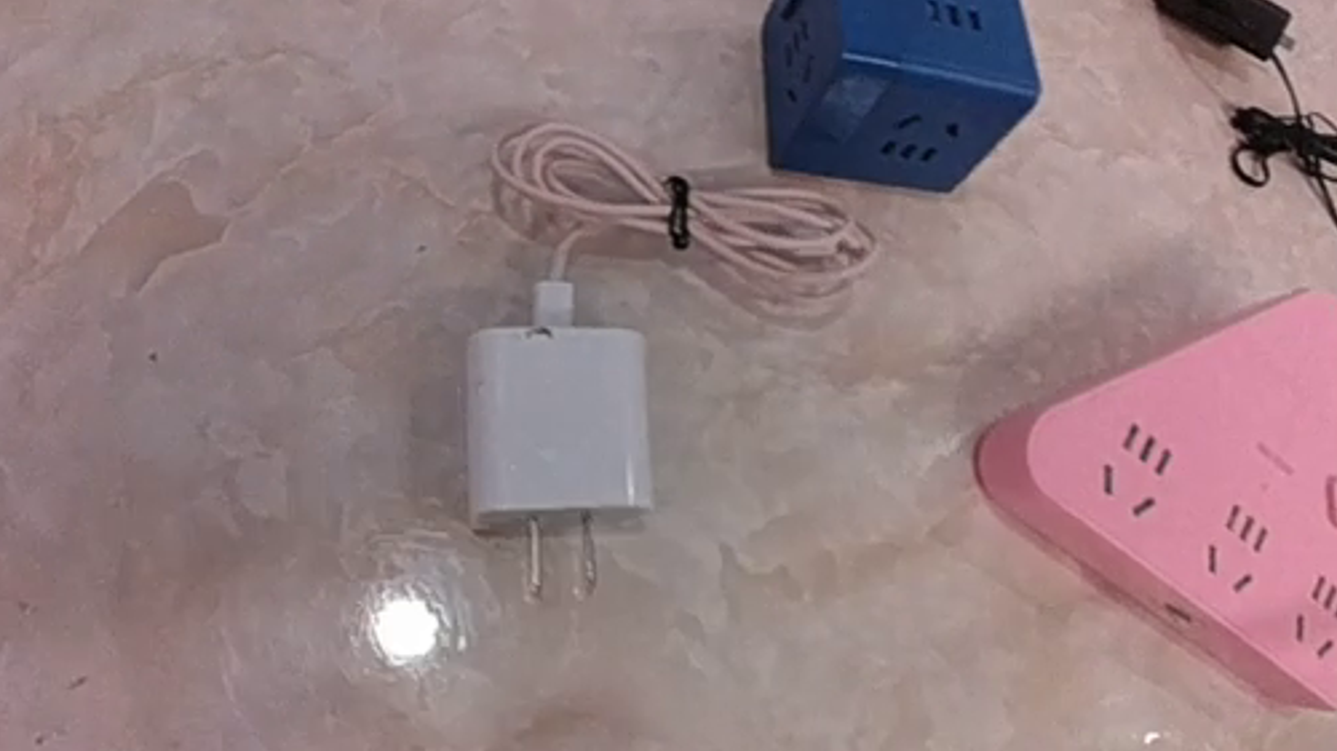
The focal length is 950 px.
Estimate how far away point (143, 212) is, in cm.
20.8
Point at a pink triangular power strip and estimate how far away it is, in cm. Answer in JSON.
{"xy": [1201, 479], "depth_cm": 24.8}
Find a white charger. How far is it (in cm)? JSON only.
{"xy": [554, 386], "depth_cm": 20.6}
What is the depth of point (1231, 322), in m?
0.26
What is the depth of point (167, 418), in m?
0.20
